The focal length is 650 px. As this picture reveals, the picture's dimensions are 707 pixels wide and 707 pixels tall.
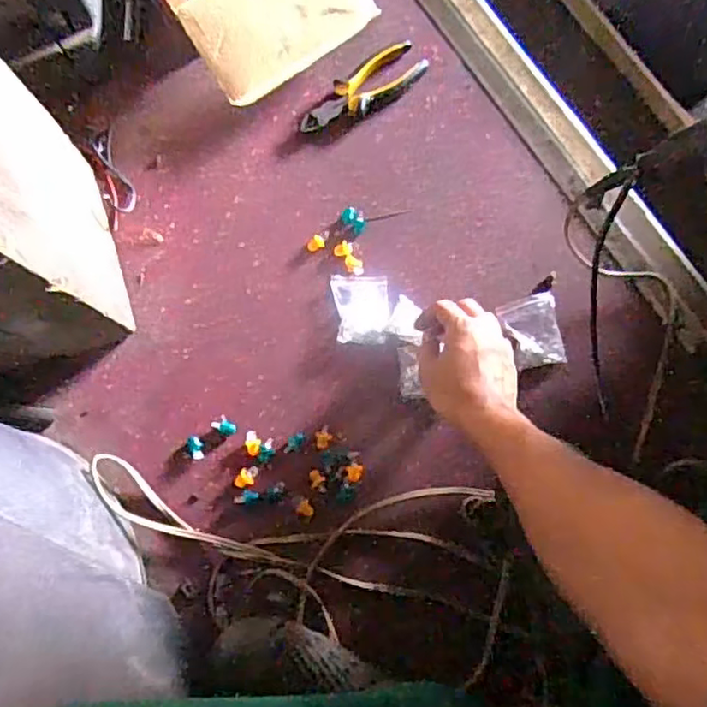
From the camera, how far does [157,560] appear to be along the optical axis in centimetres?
64.8

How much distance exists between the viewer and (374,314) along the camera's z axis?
682 millimetres

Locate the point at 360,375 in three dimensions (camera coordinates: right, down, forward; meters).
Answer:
(0.008, 0.023, 0.675)

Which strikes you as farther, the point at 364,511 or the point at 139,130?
the point at 139,130

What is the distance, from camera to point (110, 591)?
53.6cm

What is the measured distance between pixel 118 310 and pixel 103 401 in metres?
0.103

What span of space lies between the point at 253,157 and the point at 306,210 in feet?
0.287

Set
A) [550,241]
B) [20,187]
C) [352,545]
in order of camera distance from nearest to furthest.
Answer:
[20,187] → [352,545] → [550,241]

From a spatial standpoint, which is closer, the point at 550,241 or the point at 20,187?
the point at 20,187

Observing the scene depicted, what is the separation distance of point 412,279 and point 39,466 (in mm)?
402

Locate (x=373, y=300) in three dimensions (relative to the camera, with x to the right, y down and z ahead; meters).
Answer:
(0.021, -0.056, 0.683)

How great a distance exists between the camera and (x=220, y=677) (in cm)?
60.6

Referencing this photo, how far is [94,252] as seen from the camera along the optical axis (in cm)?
63.4

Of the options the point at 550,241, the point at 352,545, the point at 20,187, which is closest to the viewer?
the point at 20,187

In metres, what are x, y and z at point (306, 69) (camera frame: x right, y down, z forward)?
(-0.052, -0.317, 0.728)

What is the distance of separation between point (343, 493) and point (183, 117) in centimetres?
44.9

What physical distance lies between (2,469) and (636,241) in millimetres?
641

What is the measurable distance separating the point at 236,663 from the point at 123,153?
542mm

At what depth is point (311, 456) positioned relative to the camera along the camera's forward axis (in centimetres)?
65.8

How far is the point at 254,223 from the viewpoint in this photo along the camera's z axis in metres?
0.717

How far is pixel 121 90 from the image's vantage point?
2.388ft

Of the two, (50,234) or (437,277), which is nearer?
(50,234)

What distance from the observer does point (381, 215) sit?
2.351 feet
